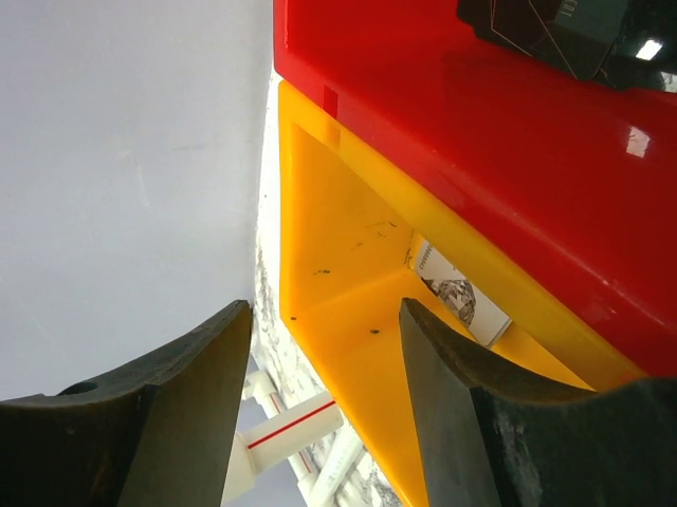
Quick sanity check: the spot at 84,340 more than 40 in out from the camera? No.
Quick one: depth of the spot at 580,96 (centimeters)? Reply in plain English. The camera sees the spot at 580,96 at a depth of 10.2 cm.
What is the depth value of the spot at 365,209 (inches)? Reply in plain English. Seen from the camera, the spot at 365,209 lies at a depth of 7.0 in.
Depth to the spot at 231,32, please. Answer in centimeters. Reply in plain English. From where the picture was taken, the spot at 231,32 is about 28.8 cm away.
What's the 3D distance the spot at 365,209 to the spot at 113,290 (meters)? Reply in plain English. Taking depth into account, the spot at 365,209 and the spot at 113,290 are 0.377 m apart.
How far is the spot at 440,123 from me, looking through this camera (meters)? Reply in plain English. The z-distance from the camera to the spot at 440,123 is 0.089 m.
